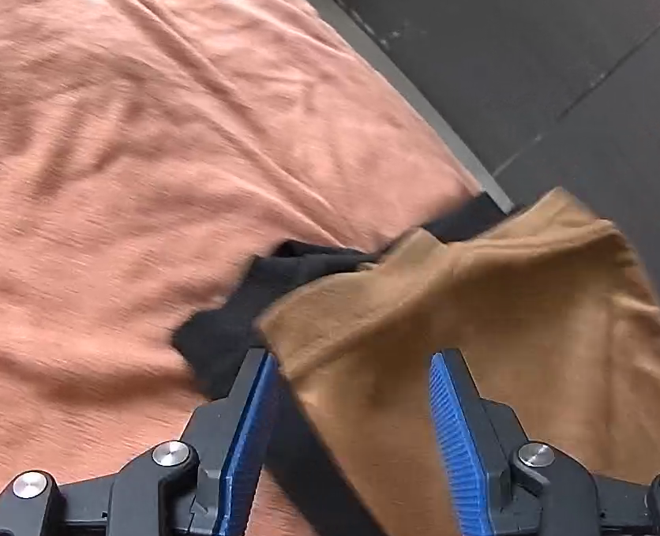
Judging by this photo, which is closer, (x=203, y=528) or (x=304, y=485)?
(x=203, y=528)

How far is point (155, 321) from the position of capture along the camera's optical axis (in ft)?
0.610

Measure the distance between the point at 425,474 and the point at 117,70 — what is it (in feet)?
0.774

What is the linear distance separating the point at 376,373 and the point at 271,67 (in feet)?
0.677

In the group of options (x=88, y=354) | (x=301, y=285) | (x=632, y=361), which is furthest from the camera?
(x=632, y=361)

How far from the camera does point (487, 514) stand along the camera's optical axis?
2.76 inches

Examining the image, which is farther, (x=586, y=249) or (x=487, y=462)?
(x=586, y=249)

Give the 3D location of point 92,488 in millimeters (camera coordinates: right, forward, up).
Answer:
(-44, 75, -41)

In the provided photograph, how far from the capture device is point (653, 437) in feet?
0.790

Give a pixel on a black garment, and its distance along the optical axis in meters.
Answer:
[238,327], 0.182 meters

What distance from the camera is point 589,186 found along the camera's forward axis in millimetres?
971

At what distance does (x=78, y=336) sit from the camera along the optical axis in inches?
6.62

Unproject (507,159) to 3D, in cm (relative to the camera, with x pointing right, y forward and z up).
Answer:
(42.3, 108.4, 25.6)

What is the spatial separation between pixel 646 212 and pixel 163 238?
104.2cm

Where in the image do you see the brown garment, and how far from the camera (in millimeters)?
(514, 319), 234 millimeters

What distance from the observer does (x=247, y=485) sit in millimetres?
83

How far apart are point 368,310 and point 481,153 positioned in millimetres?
1043

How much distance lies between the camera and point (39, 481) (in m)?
0.069

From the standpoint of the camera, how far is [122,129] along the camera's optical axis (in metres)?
0.210
